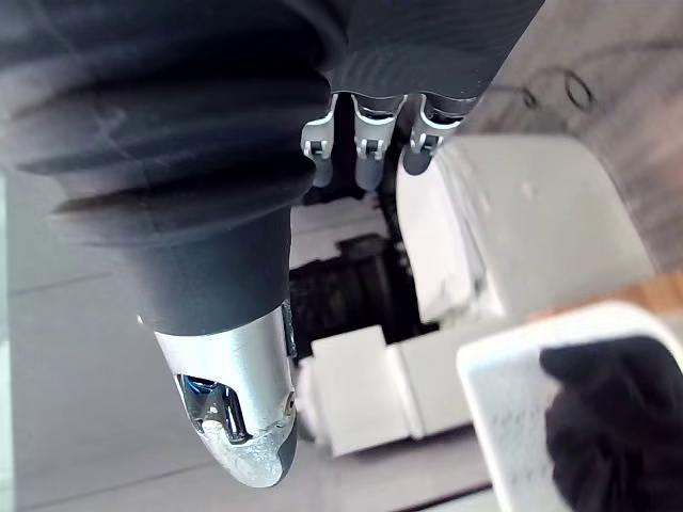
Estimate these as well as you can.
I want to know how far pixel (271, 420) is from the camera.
10 cm

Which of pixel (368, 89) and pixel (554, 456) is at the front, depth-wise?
pixel (368, 89)

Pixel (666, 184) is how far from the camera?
58 cm

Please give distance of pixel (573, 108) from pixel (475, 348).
68 cm

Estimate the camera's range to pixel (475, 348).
34 cm

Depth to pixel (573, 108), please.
70 cm

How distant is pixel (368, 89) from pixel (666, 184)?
81 cm

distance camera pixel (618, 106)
62 cm

